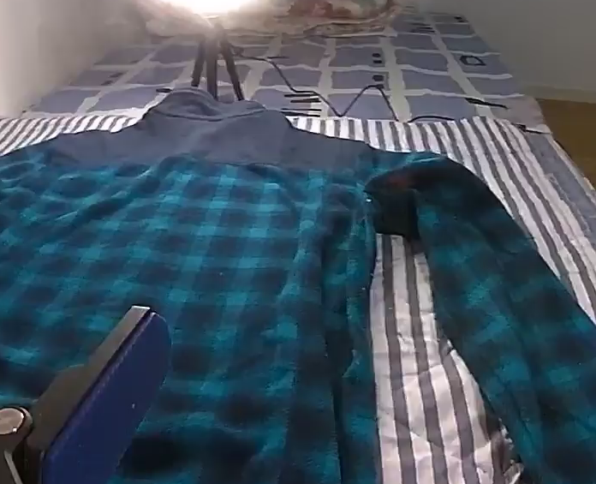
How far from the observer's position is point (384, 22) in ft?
4.205

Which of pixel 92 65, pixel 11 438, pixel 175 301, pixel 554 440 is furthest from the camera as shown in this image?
pixel 92 65

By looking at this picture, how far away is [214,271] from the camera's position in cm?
49.3

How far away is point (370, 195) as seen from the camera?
0.555m

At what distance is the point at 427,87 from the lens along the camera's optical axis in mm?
947

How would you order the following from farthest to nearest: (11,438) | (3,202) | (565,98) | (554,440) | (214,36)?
(565,98), (214,36), (3,202), (554,440), (11,438)

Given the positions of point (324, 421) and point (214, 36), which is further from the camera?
point (214, 36)

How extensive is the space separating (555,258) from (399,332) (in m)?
0.196

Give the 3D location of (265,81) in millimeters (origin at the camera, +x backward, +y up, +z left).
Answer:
(-965, 300, 65)

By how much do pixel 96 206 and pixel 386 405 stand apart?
0.389m

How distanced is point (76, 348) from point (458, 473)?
30.4cm

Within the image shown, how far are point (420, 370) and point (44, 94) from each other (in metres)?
0.943

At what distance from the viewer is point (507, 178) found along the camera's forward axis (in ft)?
2.080

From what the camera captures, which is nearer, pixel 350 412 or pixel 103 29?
pixel 350 412

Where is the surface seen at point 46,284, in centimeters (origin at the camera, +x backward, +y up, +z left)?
(-47.0, -4.9, 24.4)

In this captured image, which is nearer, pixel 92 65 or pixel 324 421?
pixel 324 421

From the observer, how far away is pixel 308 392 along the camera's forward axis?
0.367 metres

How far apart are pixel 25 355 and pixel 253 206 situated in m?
0.295

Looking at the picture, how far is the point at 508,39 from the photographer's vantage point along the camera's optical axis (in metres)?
1.634

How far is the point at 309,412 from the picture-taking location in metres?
0.352

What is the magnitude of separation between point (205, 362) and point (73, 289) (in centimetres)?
16.0

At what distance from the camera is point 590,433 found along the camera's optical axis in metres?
0.316

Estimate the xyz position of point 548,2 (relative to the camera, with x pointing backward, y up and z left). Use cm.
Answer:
(-153.7, 81.6, -85.9)
